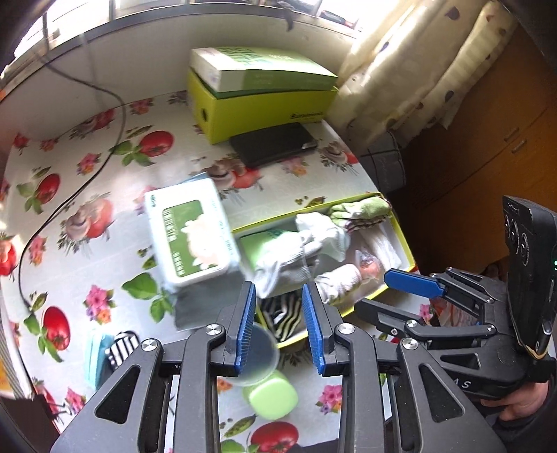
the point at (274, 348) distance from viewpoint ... 19.9 cm
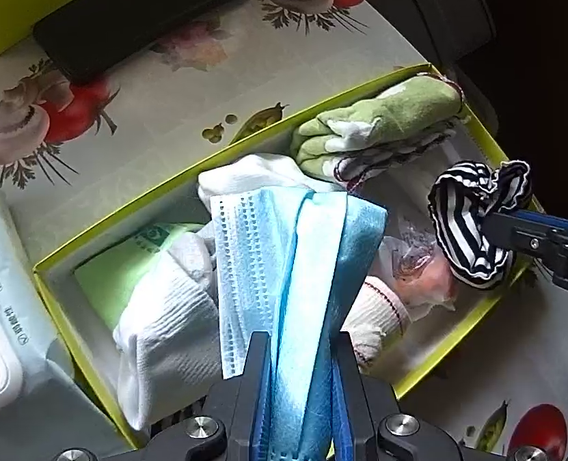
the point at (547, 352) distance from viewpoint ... 26.5 cm
